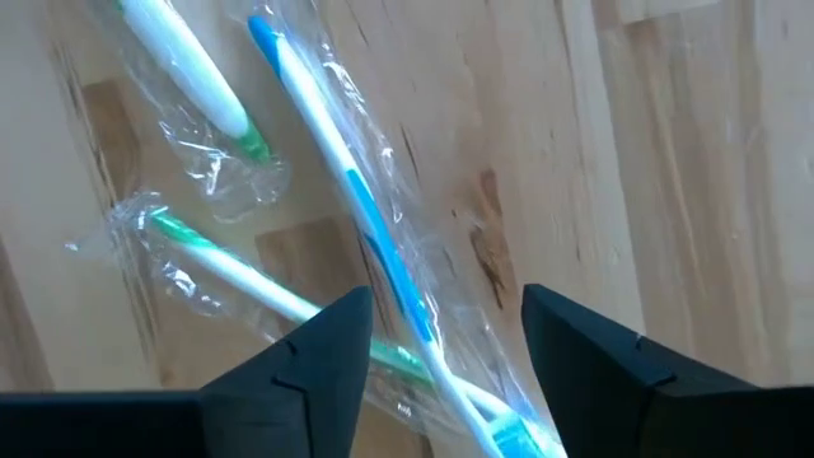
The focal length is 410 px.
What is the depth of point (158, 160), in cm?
14.2
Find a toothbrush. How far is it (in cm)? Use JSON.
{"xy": [157, 24], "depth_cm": 13.0}
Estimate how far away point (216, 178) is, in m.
0.142
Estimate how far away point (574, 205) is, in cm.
14.6
